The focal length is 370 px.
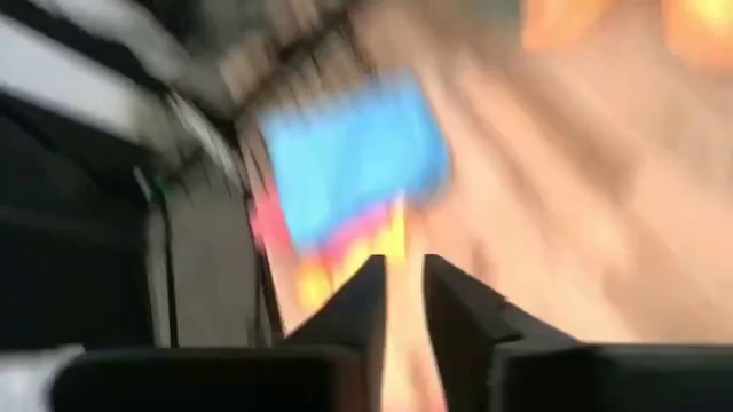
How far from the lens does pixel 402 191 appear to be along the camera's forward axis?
1.284 ft

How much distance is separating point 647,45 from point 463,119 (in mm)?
172

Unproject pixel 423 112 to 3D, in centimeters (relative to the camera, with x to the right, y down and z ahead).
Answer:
(5.8, -10.6, 42.1)

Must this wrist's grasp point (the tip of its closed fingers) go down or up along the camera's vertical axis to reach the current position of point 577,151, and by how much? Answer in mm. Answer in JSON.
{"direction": "up", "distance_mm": 68}

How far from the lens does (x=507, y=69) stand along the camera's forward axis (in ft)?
1.302

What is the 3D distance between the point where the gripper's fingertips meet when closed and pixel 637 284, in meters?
0.260

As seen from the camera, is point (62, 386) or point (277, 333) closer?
point (62, 386)

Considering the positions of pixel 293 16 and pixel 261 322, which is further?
pixel 293 16

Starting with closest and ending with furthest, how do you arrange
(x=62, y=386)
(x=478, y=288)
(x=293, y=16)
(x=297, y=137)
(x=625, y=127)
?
(x=62, y=386)
(x=478, y=288)
(x=625, y=127)
(x=297, y=137)
(x=293, y=16)

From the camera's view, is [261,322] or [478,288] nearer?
[478,288]

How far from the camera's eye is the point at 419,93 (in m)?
0.449

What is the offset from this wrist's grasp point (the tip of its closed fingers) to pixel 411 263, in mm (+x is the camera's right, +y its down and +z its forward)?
(31, 42, 285)

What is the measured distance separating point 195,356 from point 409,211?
1.258ft

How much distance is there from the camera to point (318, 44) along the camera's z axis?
23.76 inches

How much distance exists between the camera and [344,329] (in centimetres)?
6.4

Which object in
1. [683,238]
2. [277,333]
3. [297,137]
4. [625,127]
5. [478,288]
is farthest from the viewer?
[277,333]

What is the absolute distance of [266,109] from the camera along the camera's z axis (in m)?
0.627

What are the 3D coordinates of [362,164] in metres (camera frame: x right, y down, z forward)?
(-0.010, -0.046, 0.404)

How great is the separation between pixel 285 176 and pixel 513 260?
0.814ft

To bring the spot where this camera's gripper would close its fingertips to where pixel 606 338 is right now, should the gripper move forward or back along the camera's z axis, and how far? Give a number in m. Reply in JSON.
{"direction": "forward", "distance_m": 0.173}

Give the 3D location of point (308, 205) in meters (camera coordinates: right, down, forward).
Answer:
(-0.069, -0.002, 0.404)

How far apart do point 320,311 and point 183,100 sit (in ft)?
2.025

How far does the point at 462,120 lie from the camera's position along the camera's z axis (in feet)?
1.347

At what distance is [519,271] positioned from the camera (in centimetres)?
33.1

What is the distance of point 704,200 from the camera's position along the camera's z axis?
272 mm

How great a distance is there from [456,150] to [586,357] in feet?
1.246

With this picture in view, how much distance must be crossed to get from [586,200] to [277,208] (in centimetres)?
33.5
